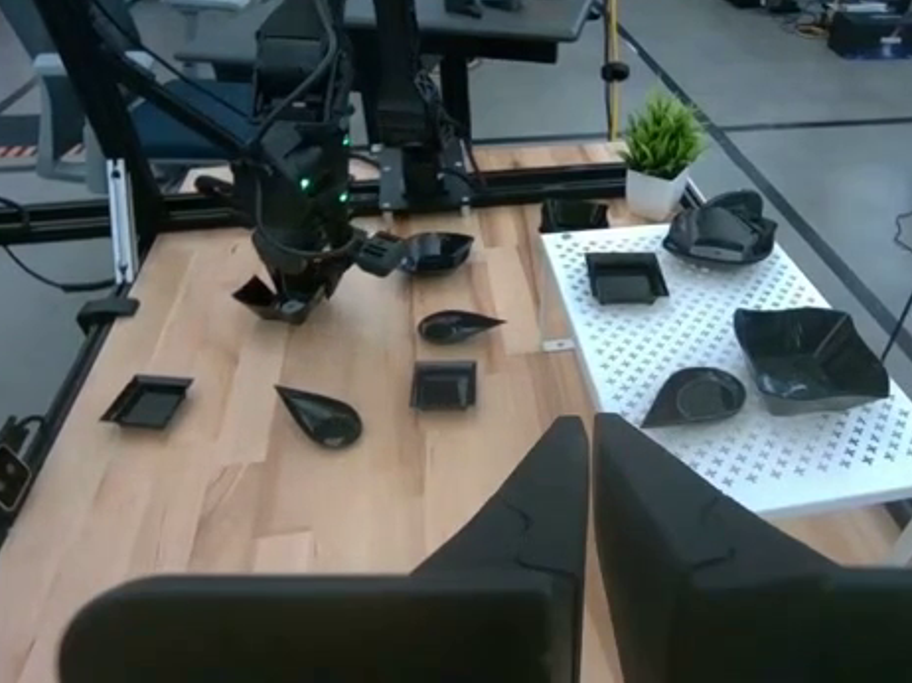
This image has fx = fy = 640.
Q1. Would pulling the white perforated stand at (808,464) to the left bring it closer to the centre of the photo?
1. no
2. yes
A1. 2

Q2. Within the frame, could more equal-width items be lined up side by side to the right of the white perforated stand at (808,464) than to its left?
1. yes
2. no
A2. 2

